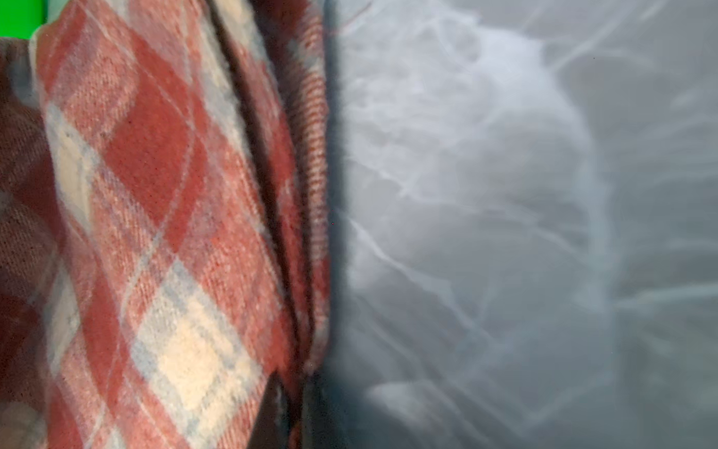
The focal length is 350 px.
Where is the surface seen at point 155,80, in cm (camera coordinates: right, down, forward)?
(-6.8, -4.5, 10.3)

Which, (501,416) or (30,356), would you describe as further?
(30,356)

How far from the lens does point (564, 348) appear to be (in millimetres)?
73

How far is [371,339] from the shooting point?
0.302 feet

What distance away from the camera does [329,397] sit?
0.100 metres

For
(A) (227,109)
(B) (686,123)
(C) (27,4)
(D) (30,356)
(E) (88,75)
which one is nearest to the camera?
(B) (686,123)

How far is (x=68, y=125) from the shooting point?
0.126 m

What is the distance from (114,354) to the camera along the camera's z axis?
0.129 metres

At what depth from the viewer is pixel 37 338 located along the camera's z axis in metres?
0.153

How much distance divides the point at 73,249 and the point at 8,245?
0.030 metres

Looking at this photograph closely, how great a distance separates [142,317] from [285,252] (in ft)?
0.233

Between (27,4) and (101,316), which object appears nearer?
(101,316)

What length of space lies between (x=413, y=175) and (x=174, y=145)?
0.077 meters

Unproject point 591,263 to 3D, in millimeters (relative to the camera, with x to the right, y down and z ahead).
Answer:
(39, 6, 70)

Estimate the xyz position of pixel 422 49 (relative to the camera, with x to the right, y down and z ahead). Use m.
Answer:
(0.014, -0.038, 0.080)

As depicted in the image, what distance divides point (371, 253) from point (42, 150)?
17.1cm

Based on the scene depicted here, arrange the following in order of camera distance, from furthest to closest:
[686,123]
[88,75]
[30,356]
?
[30,356] > [88,75] > [686,123]

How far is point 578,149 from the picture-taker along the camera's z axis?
0.226 ft

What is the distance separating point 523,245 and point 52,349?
0.680 ft

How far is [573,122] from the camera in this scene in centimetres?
6.9

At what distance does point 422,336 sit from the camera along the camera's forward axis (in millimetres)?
86

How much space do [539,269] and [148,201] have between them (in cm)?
11.6
